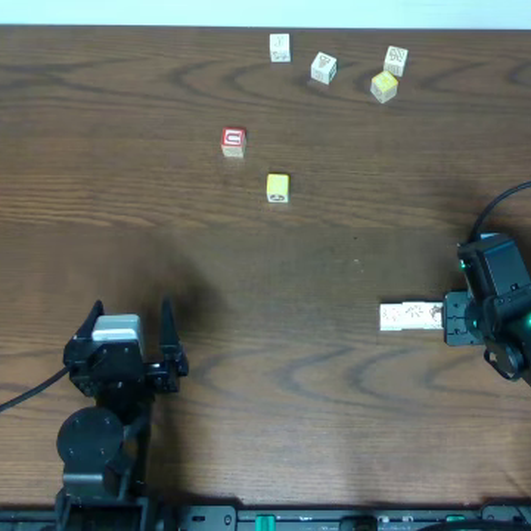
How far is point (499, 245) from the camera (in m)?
0.664
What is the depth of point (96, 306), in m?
0.744
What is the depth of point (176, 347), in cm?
70.5
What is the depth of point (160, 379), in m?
0.706
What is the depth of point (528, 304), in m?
0.669
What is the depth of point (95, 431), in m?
0.595
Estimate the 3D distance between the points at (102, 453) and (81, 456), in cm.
1.8
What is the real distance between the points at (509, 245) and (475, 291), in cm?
6.4
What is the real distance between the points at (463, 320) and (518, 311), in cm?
12.8
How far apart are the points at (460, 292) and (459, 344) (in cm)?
6.1
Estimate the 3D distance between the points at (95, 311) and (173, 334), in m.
0.095
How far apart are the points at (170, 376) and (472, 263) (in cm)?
33.3
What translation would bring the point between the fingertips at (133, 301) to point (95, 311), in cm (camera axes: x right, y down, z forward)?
-3.5, 1.0, -2.5
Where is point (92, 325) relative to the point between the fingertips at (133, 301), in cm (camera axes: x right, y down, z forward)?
-3.3, 2.3, -3.8
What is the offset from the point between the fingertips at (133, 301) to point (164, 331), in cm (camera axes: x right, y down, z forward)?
4.5, 2.9, -4.2
